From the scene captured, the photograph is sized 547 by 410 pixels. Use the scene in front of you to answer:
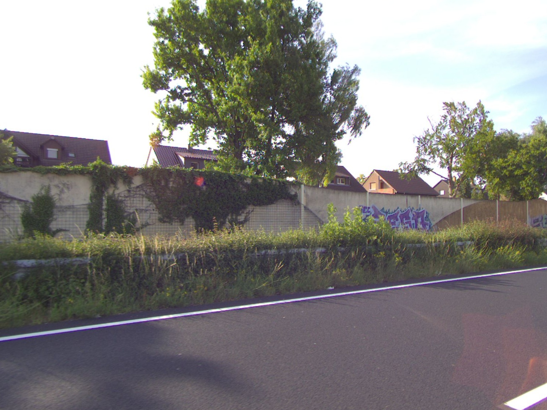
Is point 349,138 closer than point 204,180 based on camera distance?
No

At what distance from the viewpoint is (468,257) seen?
10.6m

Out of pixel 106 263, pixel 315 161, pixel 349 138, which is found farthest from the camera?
pixel 315 161

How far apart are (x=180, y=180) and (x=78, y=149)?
80.6 feet

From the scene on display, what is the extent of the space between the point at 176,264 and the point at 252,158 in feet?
68.2

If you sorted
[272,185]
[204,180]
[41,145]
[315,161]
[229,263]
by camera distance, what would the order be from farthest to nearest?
[41,145] → [315,161] → [272,185] → [204,180] → [229,263]

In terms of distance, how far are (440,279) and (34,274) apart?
26.5 ft

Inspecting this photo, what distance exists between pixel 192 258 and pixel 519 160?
166 feet

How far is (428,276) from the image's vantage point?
8.73m

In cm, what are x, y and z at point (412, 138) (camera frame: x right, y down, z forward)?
(1687, -777, 4501)

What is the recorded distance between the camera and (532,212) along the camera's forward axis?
41.3 metres

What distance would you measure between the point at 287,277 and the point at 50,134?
118 ft

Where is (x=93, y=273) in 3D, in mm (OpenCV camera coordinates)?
(-2961, 1087, 5784)

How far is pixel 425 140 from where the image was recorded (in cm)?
4477

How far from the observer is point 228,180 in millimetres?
20717

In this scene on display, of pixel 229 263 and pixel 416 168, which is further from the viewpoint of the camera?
pixel 416 168

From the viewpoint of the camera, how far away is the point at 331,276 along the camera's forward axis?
7.73 meters

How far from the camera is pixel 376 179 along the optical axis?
6423cm

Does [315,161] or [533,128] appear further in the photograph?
[533,128]

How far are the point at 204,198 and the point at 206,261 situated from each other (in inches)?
523

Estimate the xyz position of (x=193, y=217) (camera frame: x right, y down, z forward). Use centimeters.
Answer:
(-438, 64, 1959)

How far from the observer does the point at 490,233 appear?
12.3 m

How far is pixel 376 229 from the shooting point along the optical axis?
957 cm
